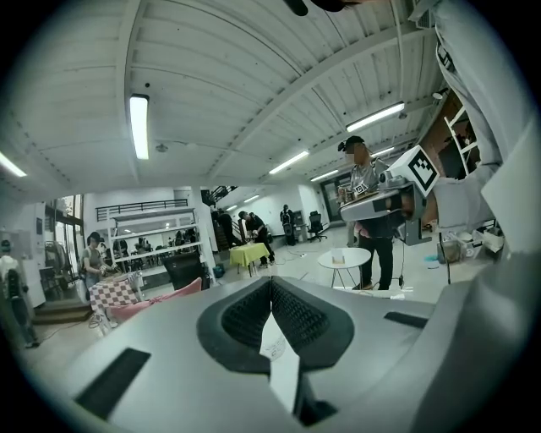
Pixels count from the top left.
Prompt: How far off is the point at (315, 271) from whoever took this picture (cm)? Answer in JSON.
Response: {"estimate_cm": 254.3}

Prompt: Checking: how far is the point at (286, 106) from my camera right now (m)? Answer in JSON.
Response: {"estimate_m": 1.728}

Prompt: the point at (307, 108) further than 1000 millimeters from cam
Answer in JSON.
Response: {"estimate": true}

